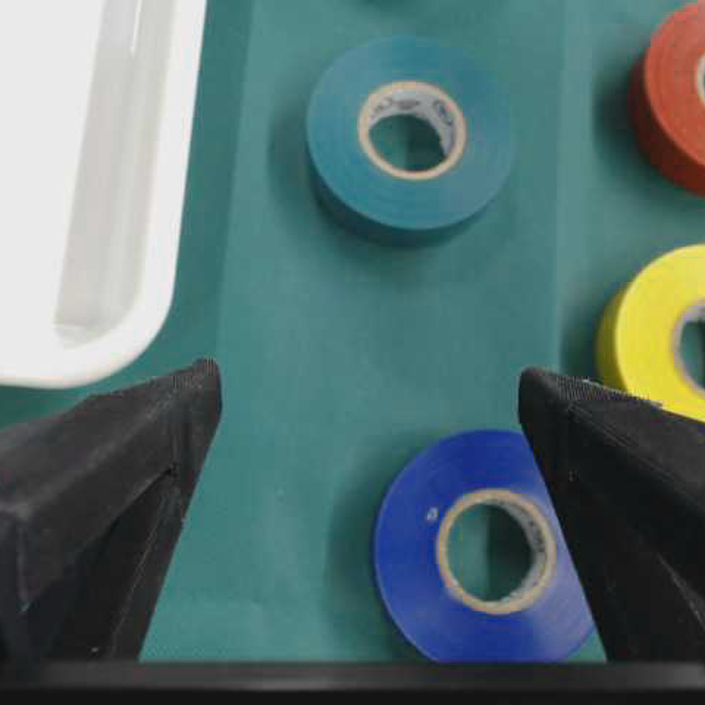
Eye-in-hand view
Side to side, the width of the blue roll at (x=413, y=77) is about 7.0 centimeters.
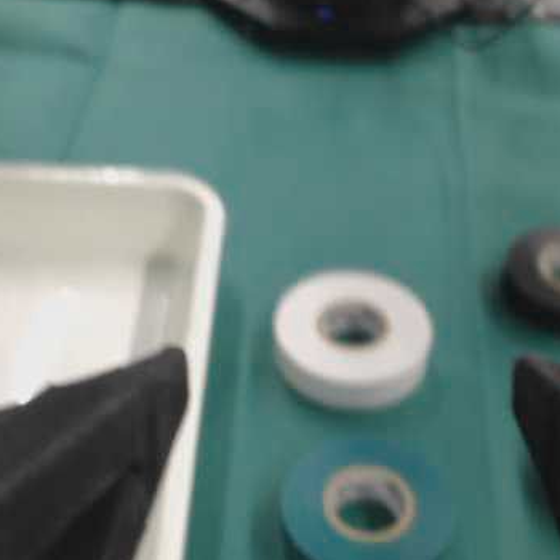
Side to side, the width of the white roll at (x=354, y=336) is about 7.5 centimeters.
